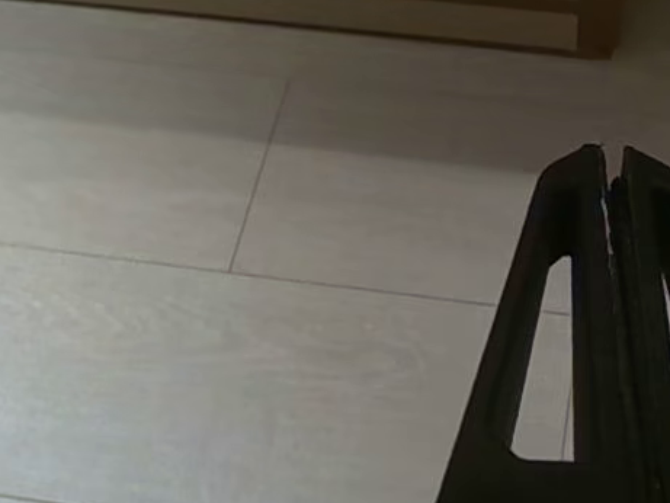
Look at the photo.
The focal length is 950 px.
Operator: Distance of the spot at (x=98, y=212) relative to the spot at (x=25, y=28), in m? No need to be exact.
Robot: 0.22 m
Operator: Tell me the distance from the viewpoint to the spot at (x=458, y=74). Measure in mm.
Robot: 849 mm
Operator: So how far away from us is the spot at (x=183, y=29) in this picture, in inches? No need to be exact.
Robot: 37 in
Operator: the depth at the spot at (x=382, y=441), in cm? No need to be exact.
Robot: 72 cm
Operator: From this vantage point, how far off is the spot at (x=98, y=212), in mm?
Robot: 860 mm
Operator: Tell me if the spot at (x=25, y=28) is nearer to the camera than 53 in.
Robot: Yes
